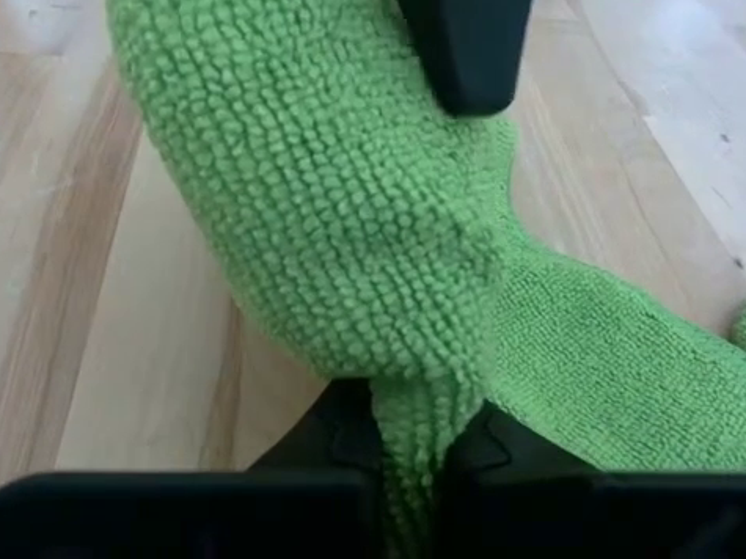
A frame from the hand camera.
Per the wrist feed, pointing the jaws at the green towel at (388, 270) needs a move up.
